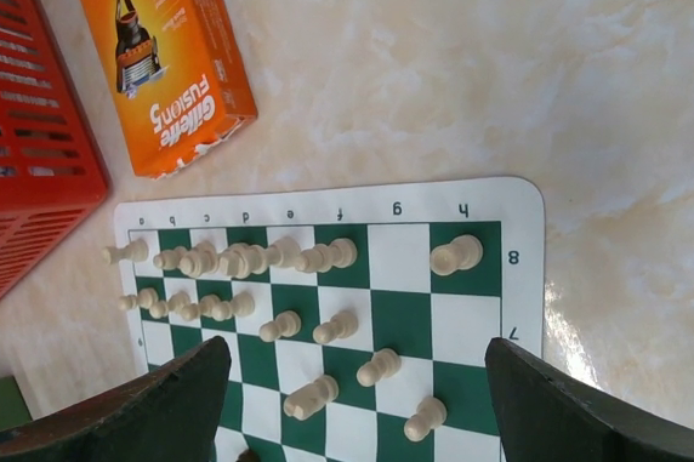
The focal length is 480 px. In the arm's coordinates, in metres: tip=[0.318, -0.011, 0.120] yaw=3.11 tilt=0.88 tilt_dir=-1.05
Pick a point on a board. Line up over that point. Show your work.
Board: at (438, 321)
Where the gripper would land: (473, 297)
Error right in the picture ≈ -0.019 m
Error up in the picture ≈ -0.016 m
Picture right, in the arm's axes = (cos(yaw), sin(yaw)) = (cos(3.11), sin(3.11)) = (-1.000, 0.032)
Picture up, in the arm's axes = (-sin(yaw), cos(yaw)) = (-0.032, -1.000)
Move = error right * picture right + error up * picture up = -0.019 * (-1.000, 0.032) + (-0.016) * (-0.032, -1.000) = (0.020, 0.015) m
Target = tip + move = (0.318, -0.011) + (0.020, 0.015) = (0.338, 0.004) m
Length of the move = sqrt(0.020^2 + 0.015^2) = 0.025 m
Lined up before moving (within 0.02 m)? 0.025 >= 0.02, so no
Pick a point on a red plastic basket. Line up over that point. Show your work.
Red plastic basket: at (45, 180)
Where the gripper would land: (473, 297)
Error right in the picture ≈ -0.291 m
Error up in the picture ≈ 0.062 m
Picture right, in the arm's axes = (cos(yaw), sin(yaw)) = (cos(3.11), sin(3.11)) = (-1.000, 0.032)
Picture up, in the arm's axes = (-sin(yaw), cos(yaw)) = (-0.032, -1.000)
Move = error right * picture right + error up * picture up = -0.291 * (-1.000, 0.032) + 0.062 * (-0.032, -1.000) = (0.289, -0.071) m
Target = tip + move = (0.318, -0.011) + (0.289, -0.071) = (0.607, -0.082) m
Length of the move = sqrt(0.289^2 + (-0.071)^2) = 0.298 m
Lined up before moving (within 0.02 m)? 0.298 >= 0.02, so no
